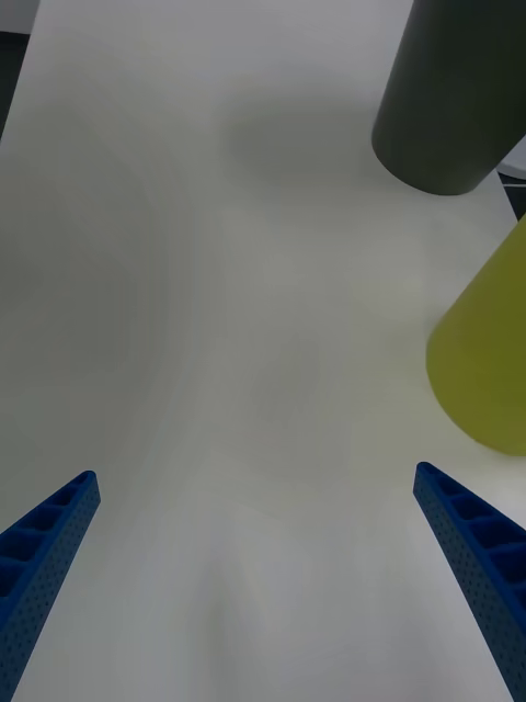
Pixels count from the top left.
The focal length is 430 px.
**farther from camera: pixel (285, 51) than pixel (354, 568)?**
Yes.

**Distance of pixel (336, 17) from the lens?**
68.6 centimeters.

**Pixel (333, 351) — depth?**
40.8 centimeters.

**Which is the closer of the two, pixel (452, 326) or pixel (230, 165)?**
Pixel (452, 326).

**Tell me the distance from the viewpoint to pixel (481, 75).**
40.5 centimeters.

